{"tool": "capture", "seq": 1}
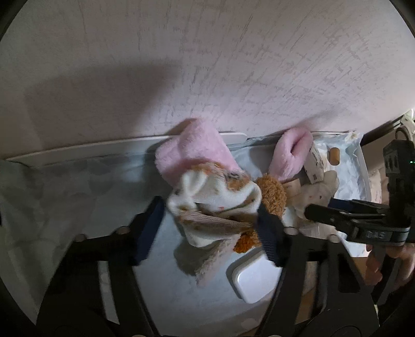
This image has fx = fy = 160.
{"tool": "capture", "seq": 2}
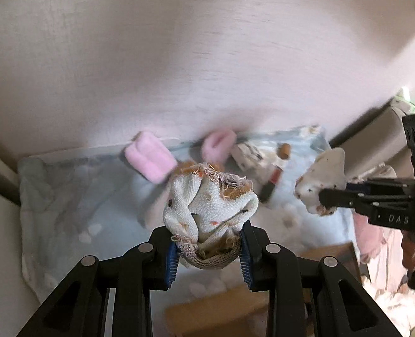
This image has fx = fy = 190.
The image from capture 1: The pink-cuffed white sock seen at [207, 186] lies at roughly 9.0 centimetres from the camera.
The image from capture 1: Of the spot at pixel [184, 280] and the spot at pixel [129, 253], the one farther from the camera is the spot at pixel [184, 280].
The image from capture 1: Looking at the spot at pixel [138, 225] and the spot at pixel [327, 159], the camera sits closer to the spot at pixel [138, 225].
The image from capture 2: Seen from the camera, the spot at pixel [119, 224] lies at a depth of 28.1 centimetres.
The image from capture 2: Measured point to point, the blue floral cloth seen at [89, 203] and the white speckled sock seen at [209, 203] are 24.7 centimetres apart.
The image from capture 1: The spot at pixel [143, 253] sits 6.9 centimetres from the camera.
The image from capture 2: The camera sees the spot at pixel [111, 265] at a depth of 7.0 centimetres.
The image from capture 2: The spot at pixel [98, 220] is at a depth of 26.6 centimetres.
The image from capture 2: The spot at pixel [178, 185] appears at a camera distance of 9.3 centimetres.
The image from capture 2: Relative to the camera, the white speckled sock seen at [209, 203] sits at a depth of 9.0 centimetres.
